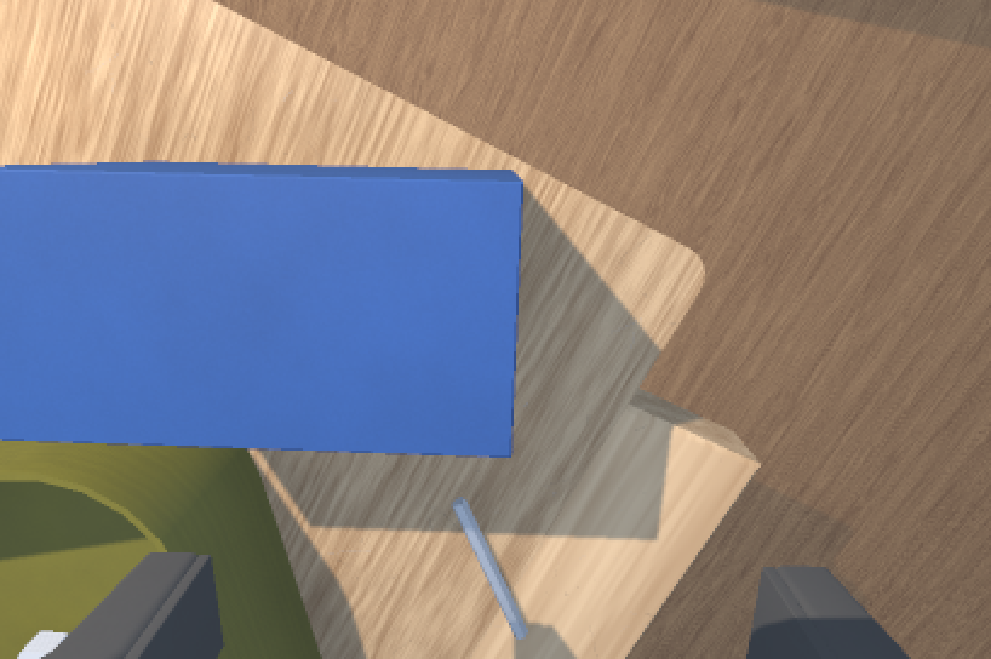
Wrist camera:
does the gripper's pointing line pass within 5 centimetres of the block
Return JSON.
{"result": false}

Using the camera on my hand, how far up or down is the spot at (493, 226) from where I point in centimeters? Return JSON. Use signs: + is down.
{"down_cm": -6.4}

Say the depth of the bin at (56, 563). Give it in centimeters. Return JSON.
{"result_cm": 21.9}

